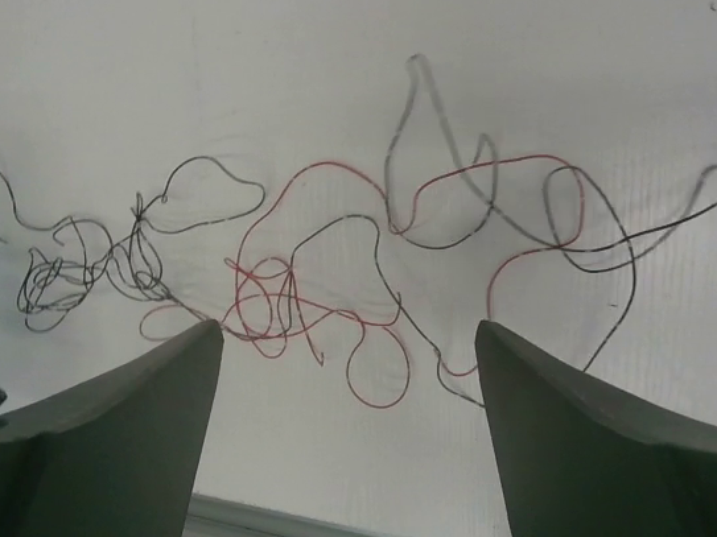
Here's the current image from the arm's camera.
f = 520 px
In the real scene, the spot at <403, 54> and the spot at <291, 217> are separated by 138 mm, point to point.
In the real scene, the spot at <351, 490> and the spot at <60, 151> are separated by 383 mm, point to point.
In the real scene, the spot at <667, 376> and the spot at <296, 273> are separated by 256 mm, point to point.
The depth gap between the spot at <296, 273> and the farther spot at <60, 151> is 62 mm.
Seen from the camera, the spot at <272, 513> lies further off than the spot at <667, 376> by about 104 mm.
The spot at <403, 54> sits 352 mm from the camera.
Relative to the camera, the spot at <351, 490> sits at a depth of 397 mm.
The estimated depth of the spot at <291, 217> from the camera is 387 mm.
